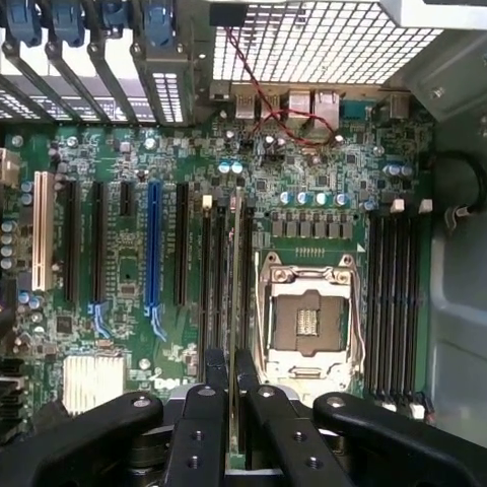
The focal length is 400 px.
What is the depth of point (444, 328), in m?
0.280
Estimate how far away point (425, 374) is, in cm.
29.5
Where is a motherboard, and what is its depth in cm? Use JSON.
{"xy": [159, 246], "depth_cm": 29.7}
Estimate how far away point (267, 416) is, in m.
0.099
